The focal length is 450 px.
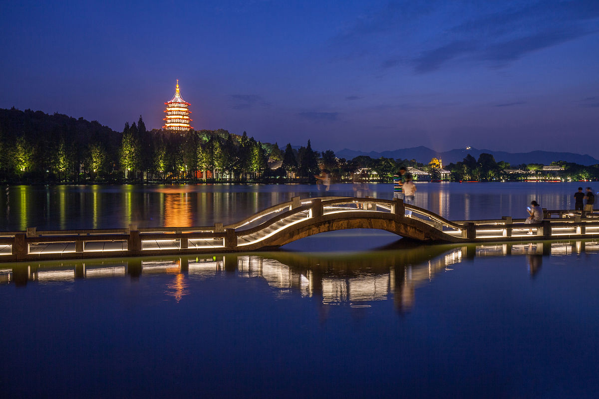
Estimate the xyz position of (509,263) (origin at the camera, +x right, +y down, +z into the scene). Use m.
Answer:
(8.07, 2.46, 17.22)

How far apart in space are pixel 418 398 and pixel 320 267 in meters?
9.50

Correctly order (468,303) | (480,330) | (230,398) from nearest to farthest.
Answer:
(230,398)
(480,330)
(468,303)

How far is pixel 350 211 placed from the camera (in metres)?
20.3

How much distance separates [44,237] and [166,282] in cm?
637

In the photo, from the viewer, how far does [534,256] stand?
61.2ft

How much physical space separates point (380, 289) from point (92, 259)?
1087cm

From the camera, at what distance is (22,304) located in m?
11.2

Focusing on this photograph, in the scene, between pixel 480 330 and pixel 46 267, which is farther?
pixel 46 267

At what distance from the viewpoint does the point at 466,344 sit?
8.94m

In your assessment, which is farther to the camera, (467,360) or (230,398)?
(467,360)

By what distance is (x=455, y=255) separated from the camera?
61.9 ft

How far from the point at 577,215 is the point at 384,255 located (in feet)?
47.5

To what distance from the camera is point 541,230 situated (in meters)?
23.0

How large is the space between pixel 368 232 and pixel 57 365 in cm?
2187

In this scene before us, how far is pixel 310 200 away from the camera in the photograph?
987 inches

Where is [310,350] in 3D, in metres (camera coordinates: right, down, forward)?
(0.21, 2.87, 8.50)

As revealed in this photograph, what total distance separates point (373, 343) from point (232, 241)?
10684mm

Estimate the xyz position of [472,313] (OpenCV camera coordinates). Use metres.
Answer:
(4.24, 2.80, 10.96)

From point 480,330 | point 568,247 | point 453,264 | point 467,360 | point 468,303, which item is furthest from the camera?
point 568,247

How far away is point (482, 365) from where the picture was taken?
8.03m

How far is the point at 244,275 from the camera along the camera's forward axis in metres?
14.7

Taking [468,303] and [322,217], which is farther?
[322,217]
